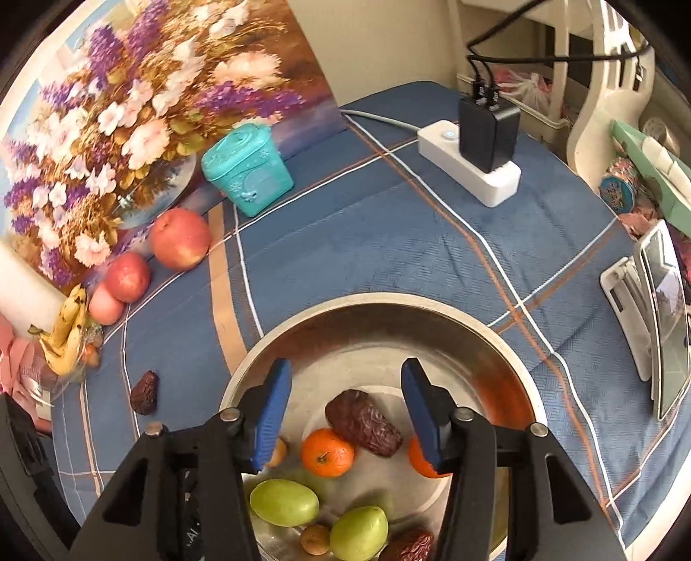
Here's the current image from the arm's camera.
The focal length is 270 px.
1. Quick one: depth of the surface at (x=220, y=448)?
6.1 cm
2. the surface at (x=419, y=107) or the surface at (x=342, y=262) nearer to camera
the surface at (x=342, y=262)
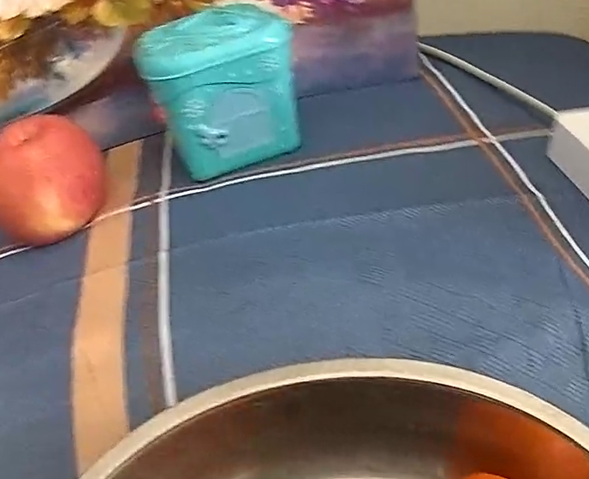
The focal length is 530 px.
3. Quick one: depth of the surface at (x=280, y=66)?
28.7 cm
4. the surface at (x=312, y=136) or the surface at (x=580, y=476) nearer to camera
the surface at (x=580, y=476)
